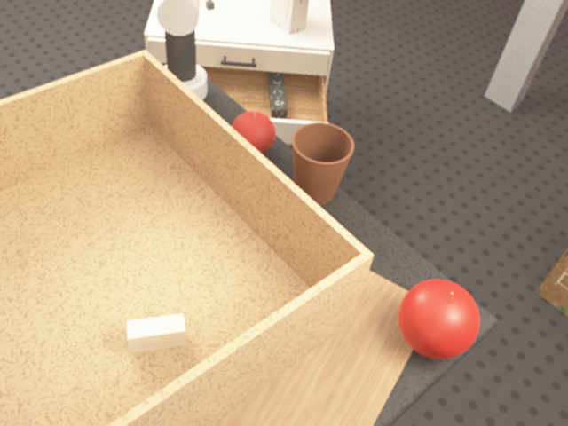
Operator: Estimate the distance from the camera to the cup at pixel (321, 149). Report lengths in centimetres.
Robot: about 74.6 centimeters
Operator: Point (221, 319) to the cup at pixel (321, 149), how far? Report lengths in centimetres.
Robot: about 25.9 centimeters
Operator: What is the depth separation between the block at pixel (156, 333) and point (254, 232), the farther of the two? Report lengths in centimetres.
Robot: about 13.3 centimeters
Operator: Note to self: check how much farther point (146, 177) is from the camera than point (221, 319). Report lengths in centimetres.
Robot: about 12.8 centimeters
